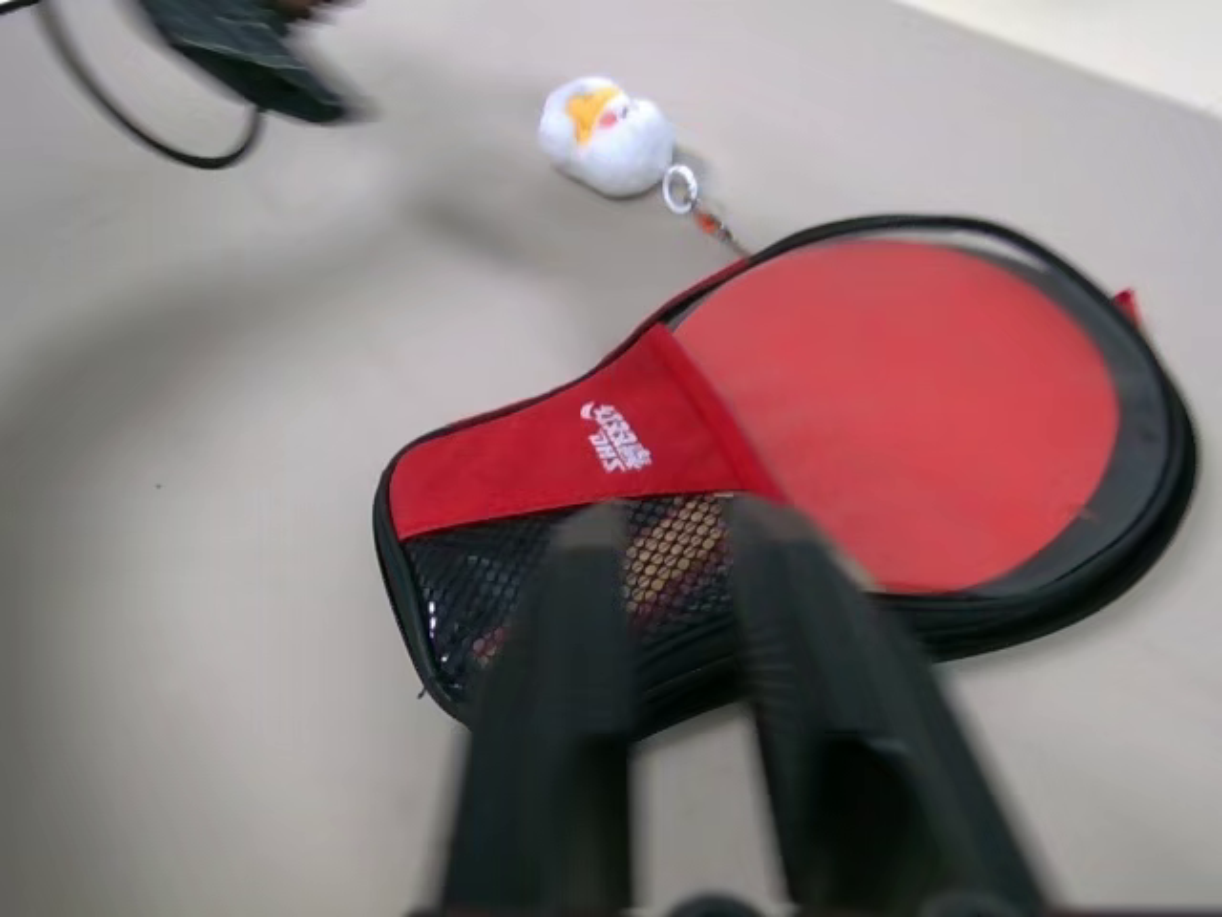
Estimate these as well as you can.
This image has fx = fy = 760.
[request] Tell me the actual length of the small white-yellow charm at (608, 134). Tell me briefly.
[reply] About 2.6 inches, I think.
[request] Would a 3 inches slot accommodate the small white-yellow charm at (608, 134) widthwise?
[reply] Yep
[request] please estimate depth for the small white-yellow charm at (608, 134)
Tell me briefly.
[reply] The small white-yellow charm at (608, 134) sits about 13.4 inches away.
